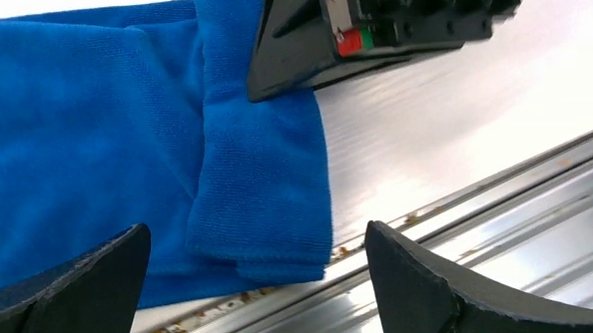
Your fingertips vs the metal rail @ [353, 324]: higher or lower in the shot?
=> higher
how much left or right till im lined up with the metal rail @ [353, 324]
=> right: 47 mm
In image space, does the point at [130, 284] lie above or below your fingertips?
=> below
